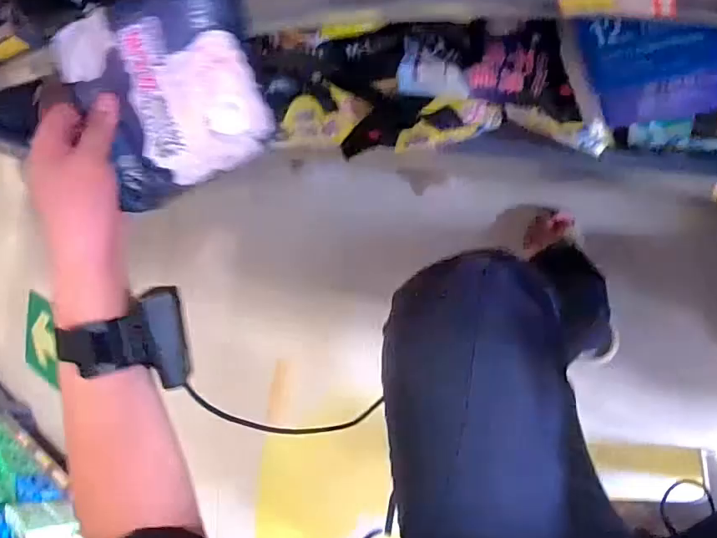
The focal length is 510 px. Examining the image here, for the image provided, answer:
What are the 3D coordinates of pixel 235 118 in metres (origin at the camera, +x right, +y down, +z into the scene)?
(-0.093, -0.106, 0.356)

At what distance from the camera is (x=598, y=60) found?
36.7 centimetres

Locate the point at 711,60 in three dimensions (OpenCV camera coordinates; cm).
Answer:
(28.8, -16.9, 32.2)

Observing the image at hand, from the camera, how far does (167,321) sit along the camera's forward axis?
0.34 m

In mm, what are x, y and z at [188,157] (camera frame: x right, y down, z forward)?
(-127, -77, 356)

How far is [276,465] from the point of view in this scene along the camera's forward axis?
1054mm

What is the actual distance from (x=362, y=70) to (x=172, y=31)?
1.169 ft

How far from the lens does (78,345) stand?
0.983ft

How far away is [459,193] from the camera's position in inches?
36.10

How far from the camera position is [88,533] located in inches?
11.65

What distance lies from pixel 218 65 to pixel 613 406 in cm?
83.8

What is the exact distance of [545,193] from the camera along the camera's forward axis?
80.7 centimetres

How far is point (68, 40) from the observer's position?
308mm

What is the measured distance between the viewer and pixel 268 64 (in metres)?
0.67
